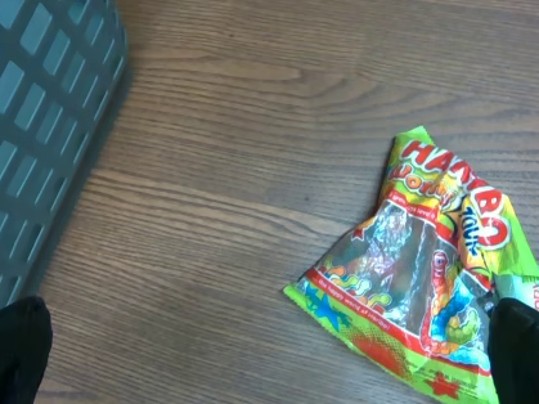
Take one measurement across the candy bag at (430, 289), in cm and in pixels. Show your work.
Real size ≈ 13.5 cm
Opposite edges: (376, 363), (501, 194)
Size in the image = √((501 − 376)² + (363 − 194)²) = 210 px
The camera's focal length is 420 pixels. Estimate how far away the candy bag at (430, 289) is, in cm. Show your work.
Distance = focal length × real size ÷ size in the image = 420 × 13.5 ÷ 210 = 27.0 cm
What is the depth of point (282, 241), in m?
0.318
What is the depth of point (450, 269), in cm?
26.4
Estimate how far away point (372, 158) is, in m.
0.332
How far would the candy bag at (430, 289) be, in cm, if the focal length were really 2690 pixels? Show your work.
Distance = focal length × real size ÷ size in the image = 2690 × 13.5 ÷ 210 = 172.9 cm
